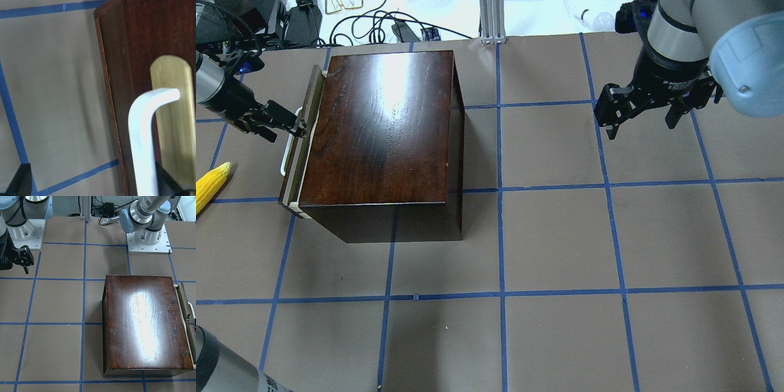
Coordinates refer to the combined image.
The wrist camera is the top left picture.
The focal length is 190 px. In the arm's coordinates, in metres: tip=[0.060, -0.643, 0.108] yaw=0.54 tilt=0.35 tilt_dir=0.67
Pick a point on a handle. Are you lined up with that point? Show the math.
Handle: at (143, 139)
Going straight down, the gripper lands at: (55, 135)
Offset right in the picture ≈ 0.025 m
Offset up in the picture ≈ 0.030 m, ignoring height (the point only appears below the landing spot because of the viewpoint)
Picture right, in the arm's axes = (cos(yaw), sin(yaw)) = (cos(0.54), sin(0.54)) = (0.858, 0.514)
Picture up, in the arm's axes = (-sin(yaw), cos(yaw)) = (-0.514, 0.858)
Move = offset right × picture right + offset up × picture up = 0.025 × (0.858, 0.514) + 0.030 × (-0.514, 0.858) = (0.006, 0.039) m
New position = tip + move = (0.060, -0.643) + (0.006, 0.039) = (0.066, -0.604) m
Distance to move = √(0.006² + 0.039²) = 0.039 m
Lined up (within 0.02 m)? 0.039 ≥ 0.02, so no
